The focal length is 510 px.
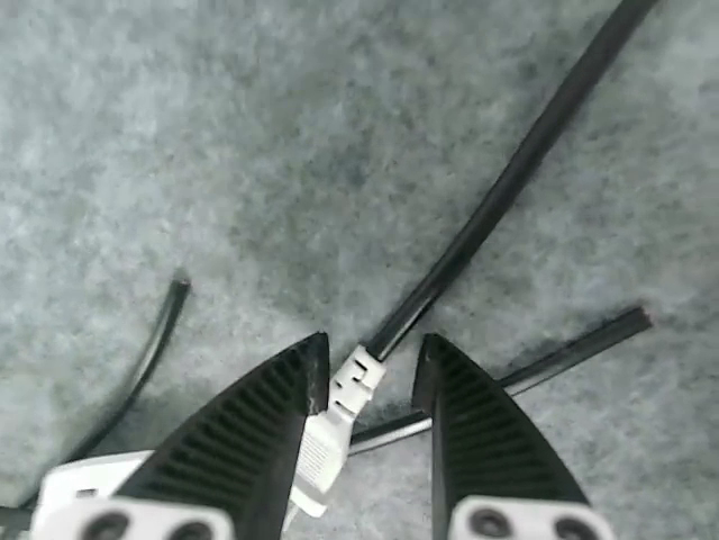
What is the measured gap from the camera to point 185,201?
0.412ft

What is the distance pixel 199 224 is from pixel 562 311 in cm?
9.0

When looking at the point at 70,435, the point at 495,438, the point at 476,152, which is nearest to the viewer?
the point at 495,438

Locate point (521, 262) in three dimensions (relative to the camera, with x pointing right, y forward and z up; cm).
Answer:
(3.5, 11.6, 0.2)

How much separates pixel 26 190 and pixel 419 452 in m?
0.123

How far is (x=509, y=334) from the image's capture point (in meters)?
0.121

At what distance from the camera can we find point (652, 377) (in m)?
0.118

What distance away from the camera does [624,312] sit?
115 mm

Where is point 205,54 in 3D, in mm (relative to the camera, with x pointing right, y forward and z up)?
(-38, 116, 49)

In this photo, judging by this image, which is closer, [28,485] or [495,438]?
[495,438]

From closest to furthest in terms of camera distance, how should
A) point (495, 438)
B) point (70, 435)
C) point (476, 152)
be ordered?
1. point (495, 438)
2. point (476, 152)
3. point (70, 435)

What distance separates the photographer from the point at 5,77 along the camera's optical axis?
0.125m

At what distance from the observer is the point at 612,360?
119 mm

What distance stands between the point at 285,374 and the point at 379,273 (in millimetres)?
32

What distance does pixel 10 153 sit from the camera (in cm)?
13.0

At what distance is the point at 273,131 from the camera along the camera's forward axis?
11.7 centimetres

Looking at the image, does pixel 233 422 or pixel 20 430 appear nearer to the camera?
pixel 233 422

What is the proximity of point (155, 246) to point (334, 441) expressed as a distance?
0.067 m

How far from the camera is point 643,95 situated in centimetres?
10.4

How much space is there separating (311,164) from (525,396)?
0.076 m

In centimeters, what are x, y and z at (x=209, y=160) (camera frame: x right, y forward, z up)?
(-3.9, 12.2, 2.6)

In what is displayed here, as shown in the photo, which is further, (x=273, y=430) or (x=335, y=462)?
(x=335, y=462)

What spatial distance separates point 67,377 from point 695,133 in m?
0.169
